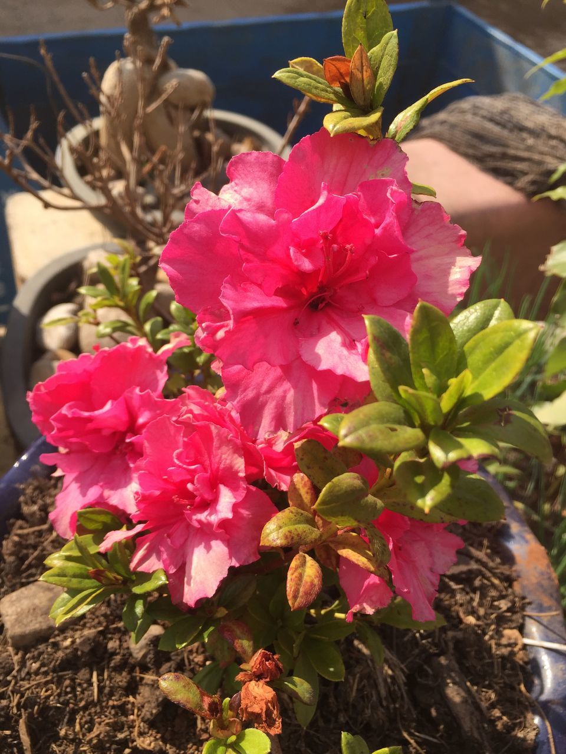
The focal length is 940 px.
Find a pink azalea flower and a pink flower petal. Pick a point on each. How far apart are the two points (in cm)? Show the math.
Pink azalea flower: at (310, 271), depth ≈ 23.5 cm
Pink flower petal: at (336, 167), depth ≈ 24.4 cm
Offset across the image ≈ 2.9 cm
Depth offset = 24.4 - 23.5 = 0.9 cm
Total distance = sqrt(offset across the image^2 + depth offset^2) = sqrt(2.9^2 + 0.9^2) = 3.0 cm
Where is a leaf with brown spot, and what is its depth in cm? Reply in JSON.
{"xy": [189, 695], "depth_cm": 25.6}
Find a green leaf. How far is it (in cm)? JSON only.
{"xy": [509, 426], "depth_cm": 22.2}
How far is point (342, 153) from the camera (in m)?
0.24
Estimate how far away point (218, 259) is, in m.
0.24
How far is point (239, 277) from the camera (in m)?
0.24
